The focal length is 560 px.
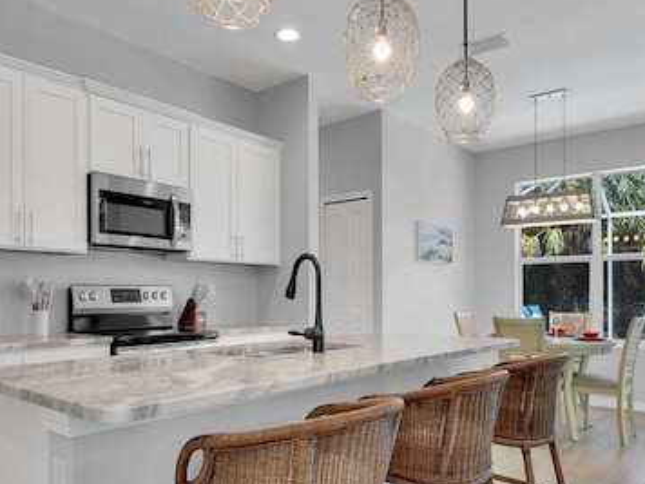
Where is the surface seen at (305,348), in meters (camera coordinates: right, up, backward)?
(-0.07, -0.46, -2.36)

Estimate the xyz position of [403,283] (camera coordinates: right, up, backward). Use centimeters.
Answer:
(81, -43, -559)

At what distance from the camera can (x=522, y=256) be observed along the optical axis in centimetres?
650

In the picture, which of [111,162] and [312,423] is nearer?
[312,423]

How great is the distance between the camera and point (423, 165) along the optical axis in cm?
604

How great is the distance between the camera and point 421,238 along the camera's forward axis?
19.2 feet

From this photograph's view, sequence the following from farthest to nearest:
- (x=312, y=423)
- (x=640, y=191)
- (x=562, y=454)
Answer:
(x=640, y=191)
(x=562, y=454)
(x=312, y=423)

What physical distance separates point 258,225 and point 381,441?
134 inches

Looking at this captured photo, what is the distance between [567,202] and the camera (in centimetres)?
472

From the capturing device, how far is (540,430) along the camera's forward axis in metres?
2.18

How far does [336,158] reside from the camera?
19.3ft

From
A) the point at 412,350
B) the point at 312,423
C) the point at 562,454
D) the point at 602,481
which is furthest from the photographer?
the point at 562,454

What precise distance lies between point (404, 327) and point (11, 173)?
3.70 meters

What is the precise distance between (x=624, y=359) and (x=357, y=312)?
2375 mm

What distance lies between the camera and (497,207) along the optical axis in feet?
21.9

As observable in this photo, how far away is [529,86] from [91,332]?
3933 millimetres

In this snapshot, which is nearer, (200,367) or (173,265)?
(200,367)

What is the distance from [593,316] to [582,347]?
1634 millimetres

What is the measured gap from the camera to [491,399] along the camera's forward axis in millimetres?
1768

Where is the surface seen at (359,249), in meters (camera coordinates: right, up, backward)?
(0.37, -0.09, -5.56)

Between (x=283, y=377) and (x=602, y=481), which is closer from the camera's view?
(x=283, y=377)

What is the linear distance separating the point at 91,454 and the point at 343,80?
3.95m

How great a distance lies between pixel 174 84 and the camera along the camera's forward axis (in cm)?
439
